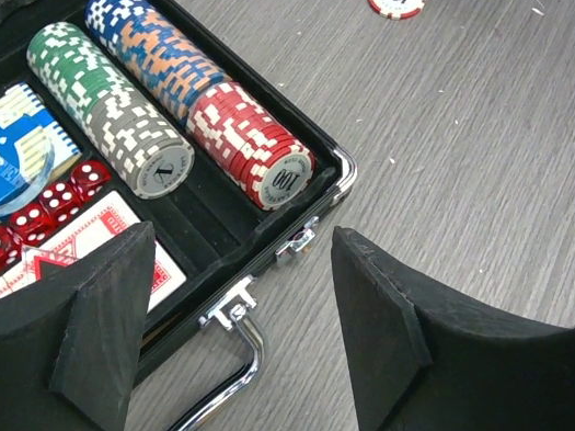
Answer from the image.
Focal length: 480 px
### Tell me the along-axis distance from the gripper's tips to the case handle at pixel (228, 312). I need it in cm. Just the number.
1.3

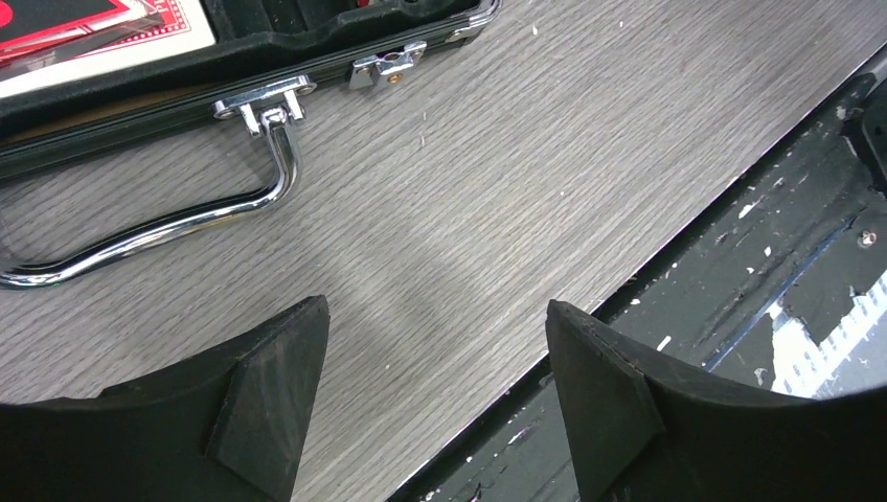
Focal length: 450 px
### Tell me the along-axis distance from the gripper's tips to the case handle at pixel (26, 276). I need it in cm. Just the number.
0.9

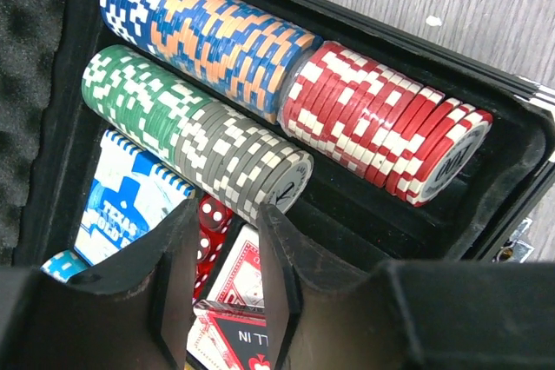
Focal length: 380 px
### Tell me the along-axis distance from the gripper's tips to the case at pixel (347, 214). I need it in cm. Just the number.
1.1

